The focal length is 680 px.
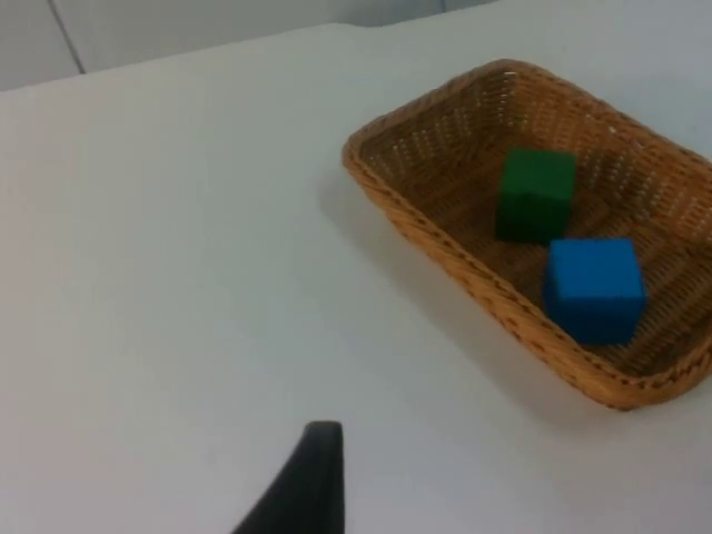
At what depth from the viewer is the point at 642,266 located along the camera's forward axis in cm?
49.3

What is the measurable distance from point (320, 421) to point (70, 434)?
163 mm

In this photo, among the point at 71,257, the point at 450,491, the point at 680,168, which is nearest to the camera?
the point at 450,491

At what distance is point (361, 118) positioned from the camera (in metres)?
0.643

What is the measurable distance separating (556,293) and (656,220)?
14.2 centimetres

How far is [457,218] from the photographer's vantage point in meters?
0.536

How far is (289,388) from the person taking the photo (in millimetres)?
458

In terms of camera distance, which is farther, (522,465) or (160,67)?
(160,67)

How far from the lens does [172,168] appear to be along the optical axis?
2.012ft

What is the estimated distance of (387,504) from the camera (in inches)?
15.90

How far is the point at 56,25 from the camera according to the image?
666mm

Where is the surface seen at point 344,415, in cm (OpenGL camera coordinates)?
(-1.0, -8.8, -44.3)

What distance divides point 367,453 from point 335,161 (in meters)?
0.280

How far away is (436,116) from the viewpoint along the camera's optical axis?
55.5cm

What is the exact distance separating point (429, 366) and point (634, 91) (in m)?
0.362

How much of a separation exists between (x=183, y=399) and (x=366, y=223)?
0.201m

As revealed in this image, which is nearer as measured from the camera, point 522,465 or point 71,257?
point 522,465

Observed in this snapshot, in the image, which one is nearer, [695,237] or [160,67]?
[695,237]

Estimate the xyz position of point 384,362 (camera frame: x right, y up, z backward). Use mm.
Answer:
(17, -56, -467)

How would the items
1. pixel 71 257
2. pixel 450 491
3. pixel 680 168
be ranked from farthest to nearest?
1. pixel 71 257
2. pixel 680 168
3. pixel 450 491

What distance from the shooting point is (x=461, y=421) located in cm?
43.5

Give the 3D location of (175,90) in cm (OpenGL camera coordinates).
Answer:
(-18.5, 19.0, -69.0)

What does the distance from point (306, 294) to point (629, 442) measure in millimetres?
240
